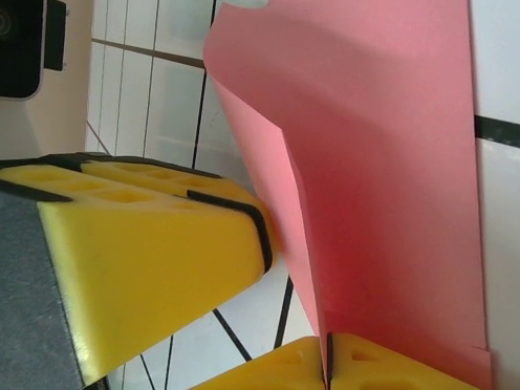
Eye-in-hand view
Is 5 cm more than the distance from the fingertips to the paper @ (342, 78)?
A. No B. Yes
A.

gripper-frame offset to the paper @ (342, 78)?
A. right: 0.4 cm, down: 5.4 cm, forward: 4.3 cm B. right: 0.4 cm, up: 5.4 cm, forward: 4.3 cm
B.

